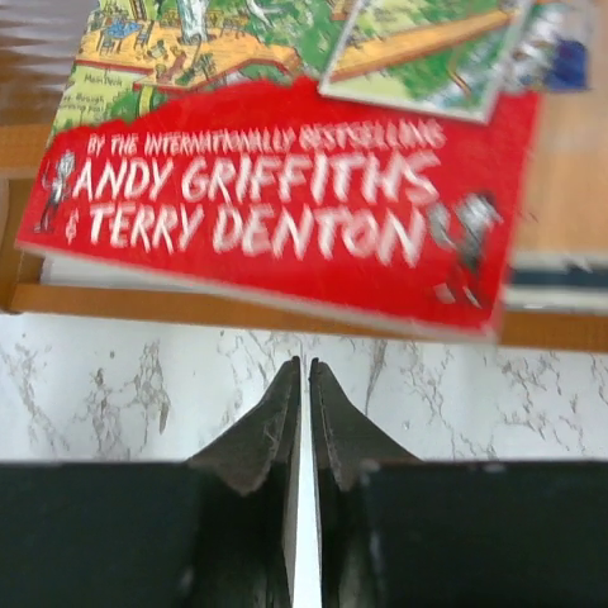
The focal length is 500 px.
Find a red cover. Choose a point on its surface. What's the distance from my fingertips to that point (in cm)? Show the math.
Where the fingertips would meet: pixel (305, 374), depth ≈ 14.9 cm
Red cover: pixel (284, 196), depth ≈ 11.1 cm
Ahead = object depth − fingertip depth = 11.1 − 14.9 = -3.8 cm
Right of the fingertips ≈ -0.4 cm
Down from the fingertips ≈ -4.5 cm
Total distance = √(ahead² + right² + down²) = √((-3.8)² + (-0.4)² + (-4.5)²) = 5.9 cm
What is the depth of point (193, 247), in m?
0.118
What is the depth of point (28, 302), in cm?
34.9
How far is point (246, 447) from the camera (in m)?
0.087
